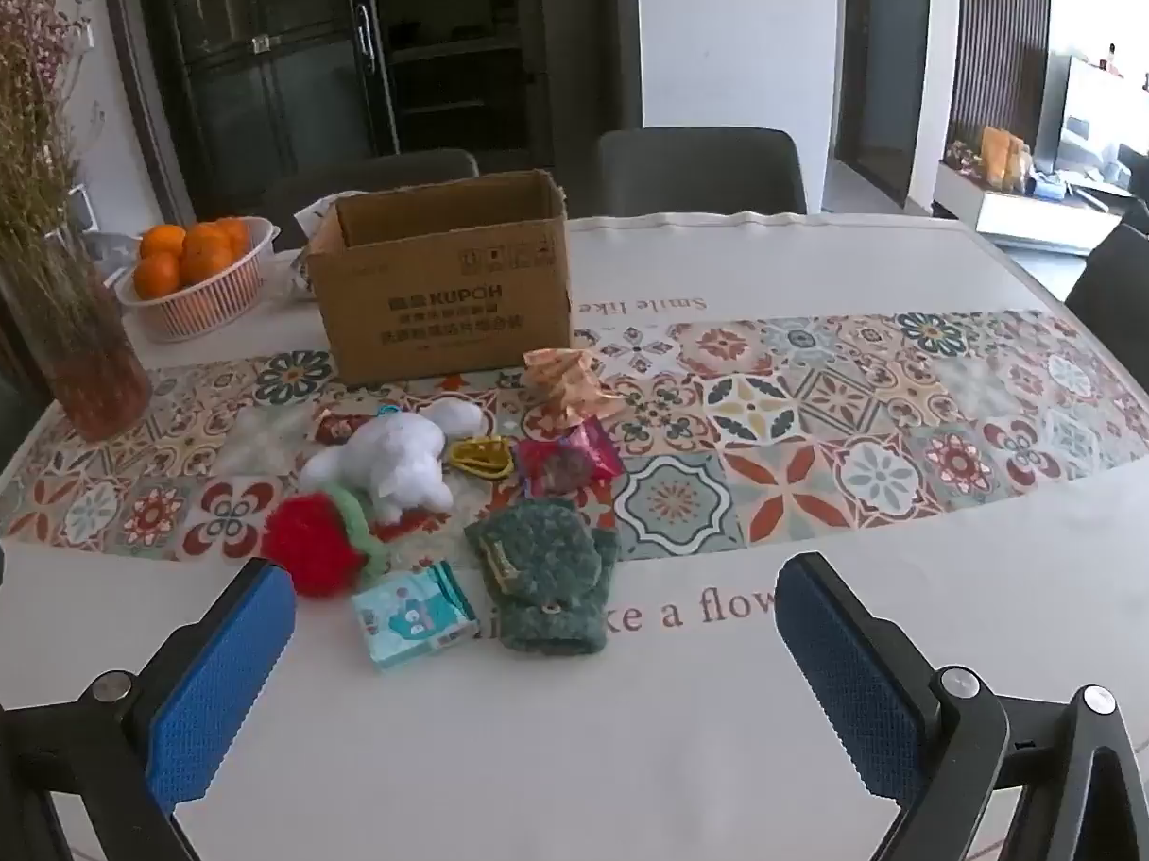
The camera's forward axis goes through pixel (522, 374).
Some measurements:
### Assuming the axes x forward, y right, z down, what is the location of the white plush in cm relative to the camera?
(41.0, -10.2, 4.9)

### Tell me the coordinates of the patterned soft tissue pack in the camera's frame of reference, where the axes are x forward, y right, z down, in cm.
(34.3, -7.6, 13.9)

